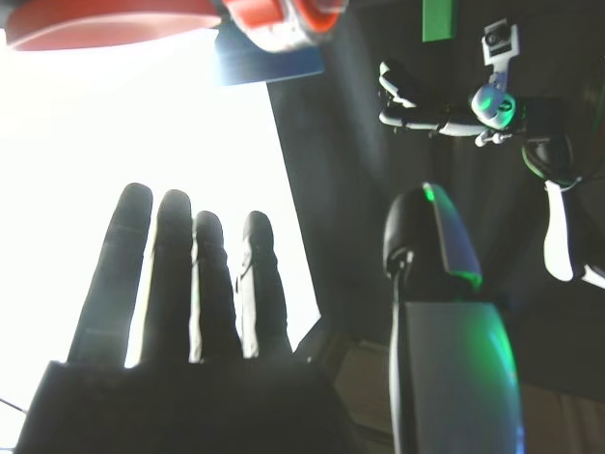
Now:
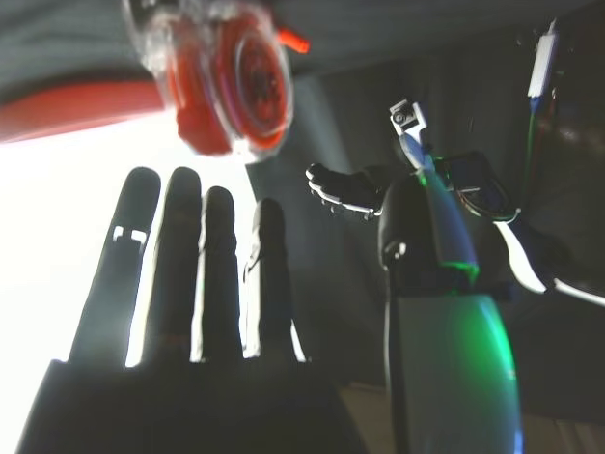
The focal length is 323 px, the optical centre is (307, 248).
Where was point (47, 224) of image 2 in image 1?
[67, 145]
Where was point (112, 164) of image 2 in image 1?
[134, 88]
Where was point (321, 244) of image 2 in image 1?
[343, 200]
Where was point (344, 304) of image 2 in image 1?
[361, 264]
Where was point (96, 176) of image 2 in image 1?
[118, 98]
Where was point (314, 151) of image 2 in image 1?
[344, 98]
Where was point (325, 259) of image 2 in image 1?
[346, 216]
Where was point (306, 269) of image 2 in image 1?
[325, 224]
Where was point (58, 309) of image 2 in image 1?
[78, 234]
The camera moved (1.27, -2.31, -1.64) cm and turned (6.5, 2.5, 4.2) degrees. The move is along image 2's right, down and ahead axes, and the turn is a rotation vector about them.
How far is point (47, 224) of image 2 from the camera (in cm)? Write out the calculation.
Match in image 1: (67, 145)
Lens distortion: too large to triangulate
Estimated depth ≈ 31.5 cm
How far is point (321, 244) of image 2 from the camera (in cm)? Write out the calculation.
Match in image 1: (343, 200)
Lens distortion: small
With the camera's turn undone = (343, 200) rotated by (-6.5, -2.5, -4.2) degrees = (326, 235)
Parallax in y = 235 − 244 = -9 px, too small to triangulate
Estimated depth ≈ 84.1 cm
